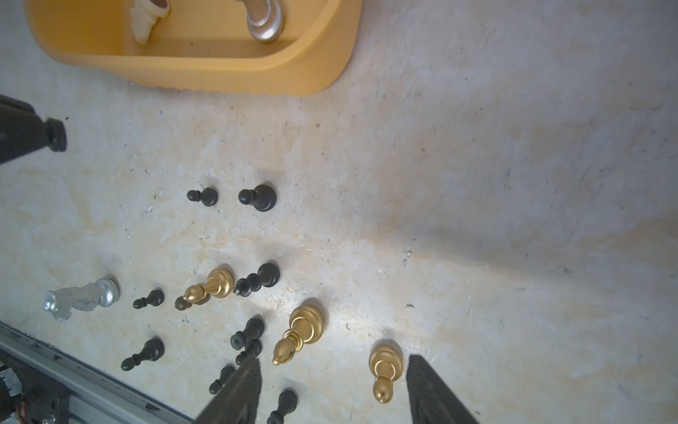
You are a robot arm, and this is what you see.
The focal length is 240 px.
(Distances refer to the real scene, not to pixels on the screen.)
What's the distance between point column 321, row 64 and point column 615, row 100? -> 6.8in.
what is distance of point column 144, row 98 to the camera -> 9.1in.
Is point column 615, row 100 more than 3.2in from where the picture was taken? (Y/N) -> Y.
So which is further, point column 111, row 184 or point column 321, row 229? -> Point column 111, row 184.
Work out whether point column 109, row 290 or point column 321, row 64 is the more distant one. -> Point column 109, row 290.
